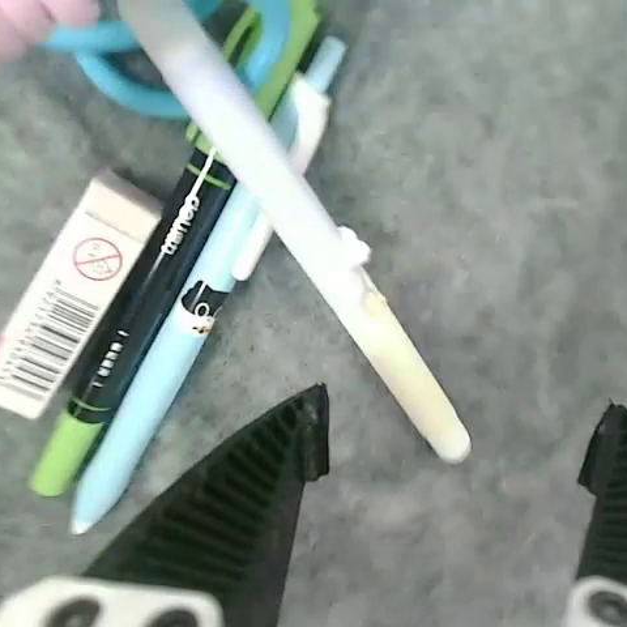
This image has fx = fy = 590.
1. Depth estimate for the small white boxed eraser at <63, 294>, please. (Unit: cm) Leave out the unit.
13.0
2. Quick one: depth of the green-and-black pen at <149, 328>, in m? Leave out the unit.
0.144
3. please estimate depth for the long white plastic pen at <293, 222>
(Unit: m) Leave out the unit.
0.131
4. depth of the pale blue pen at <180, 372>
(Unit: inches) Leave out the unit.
5.9
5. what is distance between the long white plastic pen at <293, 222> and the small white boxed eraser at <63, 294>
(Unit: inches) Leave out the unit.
2.1
